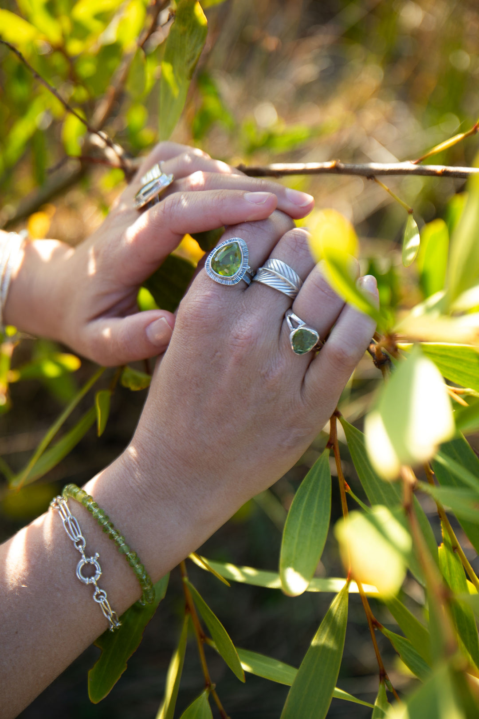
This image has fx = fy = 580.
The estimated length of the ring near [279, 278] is 0.8 inches.
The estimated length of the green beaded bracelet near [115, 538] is 2.3 inches.
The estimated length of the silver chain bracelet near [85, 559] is 2.3 inches.
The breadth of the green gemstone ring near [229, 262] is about 0.8 inches.
